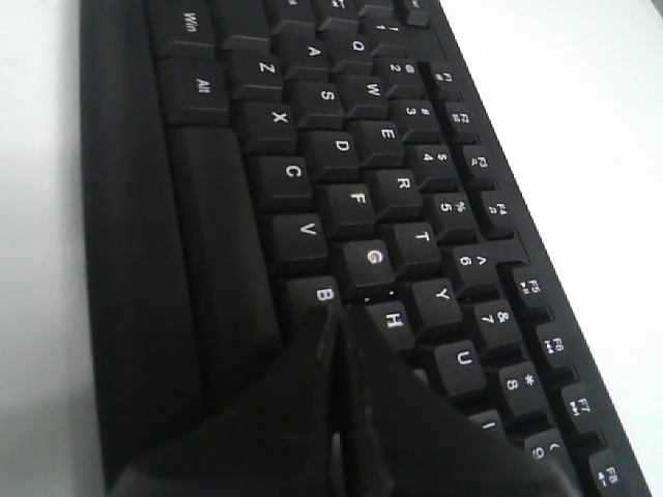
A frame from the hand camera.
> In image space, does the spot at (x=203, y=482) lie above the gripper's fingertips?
No.
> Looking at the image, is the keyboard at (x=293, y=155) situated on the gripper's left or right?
From what I can see, left.
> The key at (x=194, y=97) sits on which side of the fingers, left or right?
The key at (x=194, y=97)? left.
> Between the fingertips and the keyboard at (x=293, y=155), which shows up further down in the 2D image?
The fingertips are further down in the 2D image.
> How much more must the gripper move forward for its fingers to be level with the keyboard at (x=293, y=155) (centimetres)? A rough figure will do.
5 cm more.
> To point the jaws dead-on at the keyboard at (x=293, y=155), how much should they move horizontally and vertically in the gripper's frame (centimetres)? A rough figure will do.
You'd move 1 cm left and 4 cm up.
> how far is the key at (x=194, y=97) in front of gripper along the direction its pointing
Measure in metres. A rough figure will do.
0.05 m forward.
